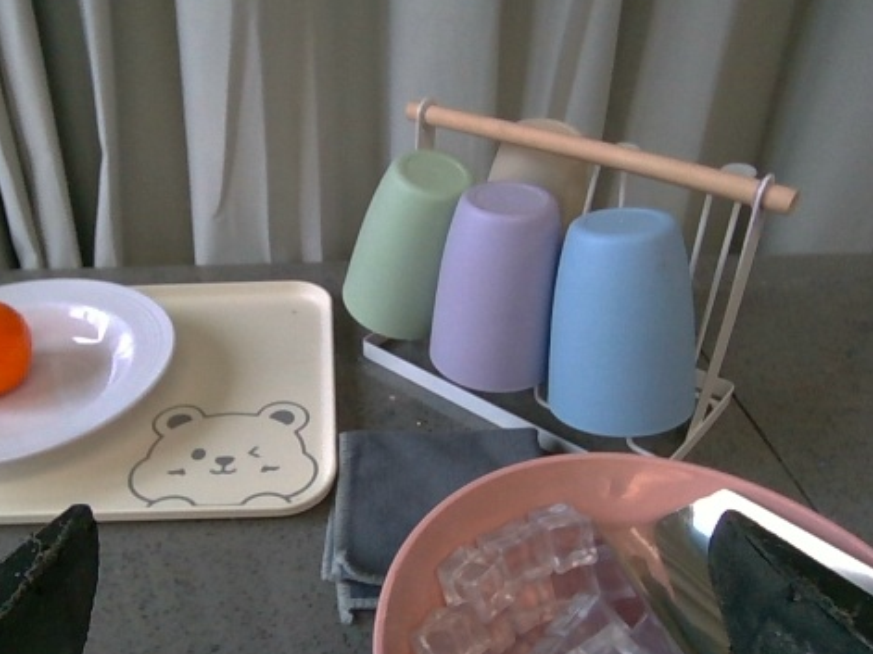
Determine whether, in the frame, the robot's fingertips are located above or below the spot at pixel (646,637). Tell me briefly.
In the frame, the robot's fingertips are above the spot at pixel (646,637).
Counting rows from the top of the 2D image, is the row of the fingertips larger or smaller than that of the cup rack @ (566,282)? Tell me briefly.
The row number is larger for the fingertips.
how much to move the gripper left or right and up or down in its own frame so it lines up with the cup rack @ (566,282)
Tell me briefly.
Move 0.106 meters to the right and 0.084 meters down.
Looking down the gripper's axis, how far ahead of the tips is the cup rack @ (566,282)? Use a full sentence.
The forward offset of the cup rack @ (566,282) from the gripper's fingertips along the tool axis is 0.276 meters.
